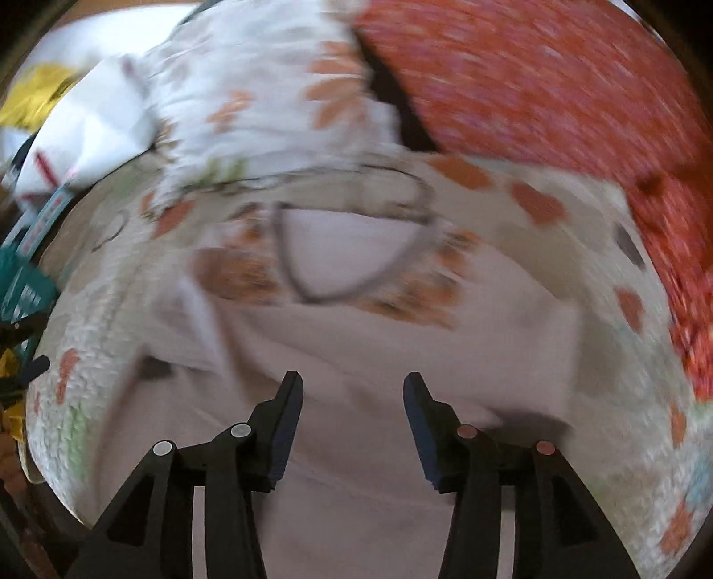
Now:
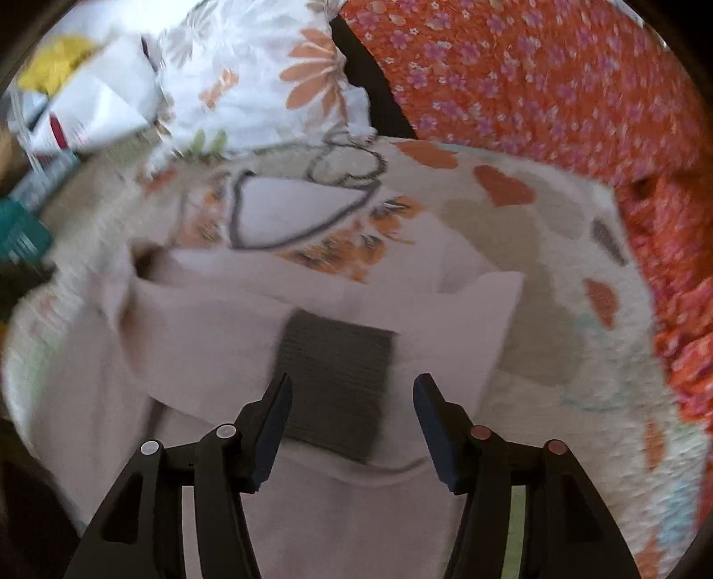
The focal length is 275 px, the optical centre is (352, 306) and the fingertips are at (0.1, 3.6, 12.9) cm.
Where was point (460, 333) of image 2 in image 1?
[544, 368]
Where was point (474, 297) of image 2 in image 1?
[548, 332]
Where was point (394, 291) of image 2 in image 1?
[480, 334]
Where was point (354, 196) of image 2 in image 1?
[412, 230]
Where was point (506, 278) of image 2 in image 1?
[571, 310]
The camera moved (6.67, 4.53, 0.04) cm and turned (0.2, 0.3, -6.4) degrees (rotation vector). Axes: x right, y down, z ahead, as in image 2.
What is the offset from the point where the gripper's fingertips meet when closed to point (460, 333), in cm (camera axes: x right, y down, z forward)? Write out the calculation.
Match in image 1: (544, 368)
Lens distortion: too large to triangulate
Depth by eye ≈ 17.1 cm
Right of the camera ≈ 7.2 cm
Down from the camera ≈ 1.8 cm
From the fingertips = (right, down, depth) - fingertips = (7.2, 1.8, 17.1) - (0.1, 3.6, 12.9) = (7.1, -1.8, 4.2) cm
Would the fingertips close on that exact spot? no
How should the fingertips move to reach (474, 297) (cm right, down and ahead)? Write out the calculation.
Match in image 1: (548, 332)
Lens distortion: too large to triangulate
Depth by eye ≈ 18.4 cm
Right of the camera ≈ 8.8 cm
Down from the camera ≈ -0.6 cm
From the fingertips = (right, down, depth) - fingertips = (8.8, -0.6, 18.4) - (0.1, 3.6, 12.9) = (8.7, -4.2, 5.5) cm
Would the fingertips close on that exact spot? no
